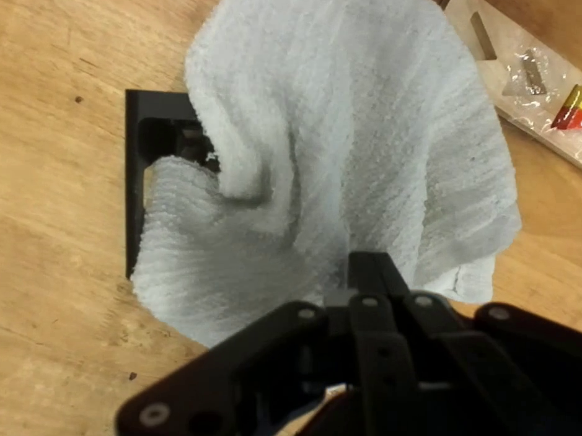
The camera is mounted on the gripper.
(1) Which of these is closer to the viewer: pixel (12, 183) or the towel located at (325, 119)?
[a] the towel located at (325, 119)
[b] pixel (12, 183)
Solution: [a]
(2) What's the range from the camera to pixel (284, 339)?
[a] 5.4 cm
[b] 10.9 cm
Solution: [b]
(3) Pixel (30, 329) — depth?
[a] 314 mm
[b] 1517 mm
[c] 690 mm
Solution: [a]
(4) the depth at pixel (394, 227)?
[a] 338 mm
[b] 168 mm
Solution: [b]
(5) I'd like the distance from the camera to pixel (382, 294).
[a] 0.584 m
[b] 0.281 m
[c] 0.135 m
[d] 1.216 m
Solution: [c]
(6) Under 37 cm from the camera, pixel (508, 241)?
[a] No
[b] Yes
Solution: [b]
